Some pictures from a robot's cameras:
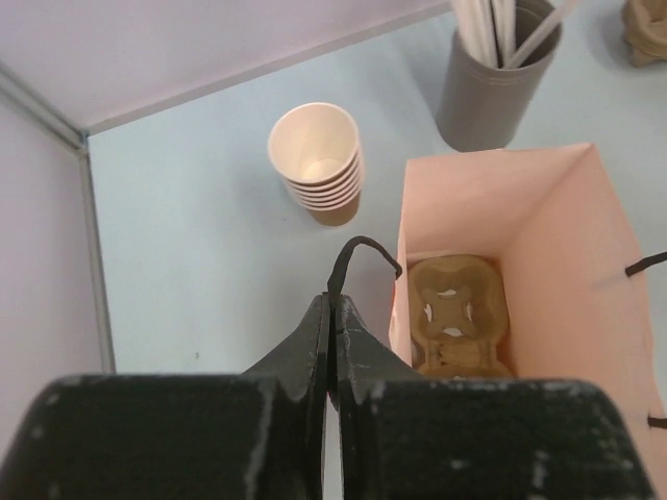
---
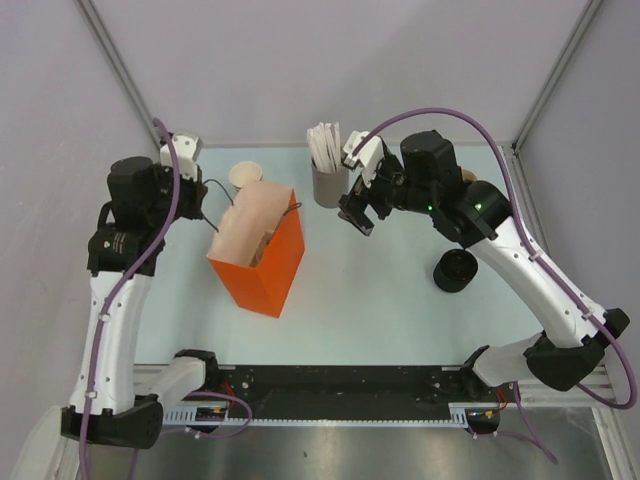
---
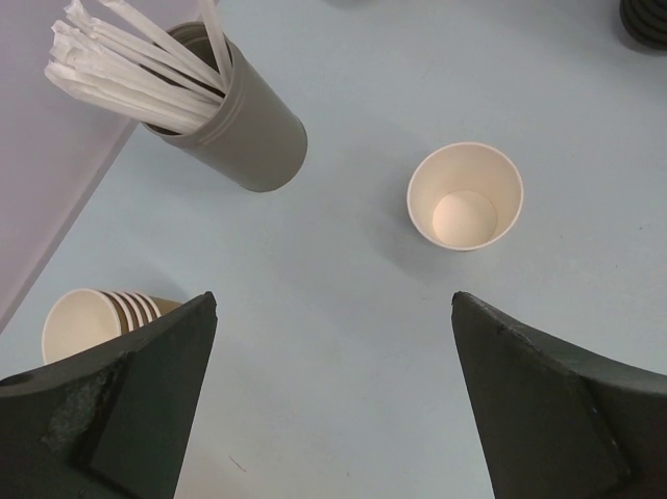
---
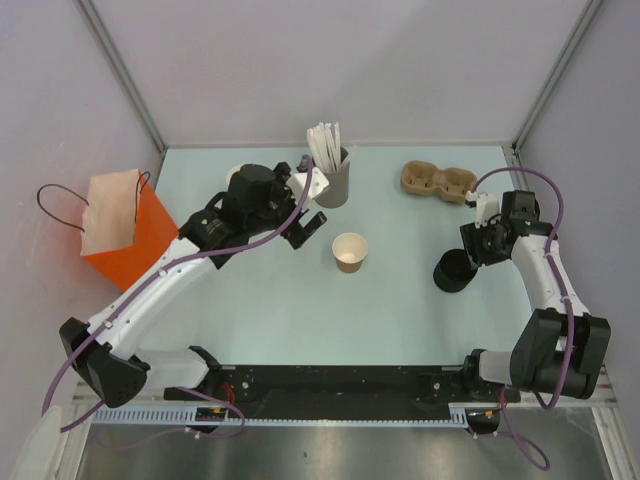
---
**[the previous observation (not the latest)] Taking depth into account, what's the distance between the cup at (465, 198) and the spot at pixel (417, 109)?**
11.1 cm

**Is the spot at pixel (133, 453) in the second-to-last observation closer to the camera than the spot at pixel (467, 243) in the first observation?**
yep

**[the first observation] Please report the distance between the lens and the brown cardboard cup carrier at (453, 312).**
41.7 cm

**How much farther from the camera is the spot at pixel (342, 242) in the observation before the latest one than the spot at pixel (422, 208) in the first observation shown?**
12.0 cm

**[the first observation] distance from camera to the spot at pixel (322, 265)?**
51.3 cm

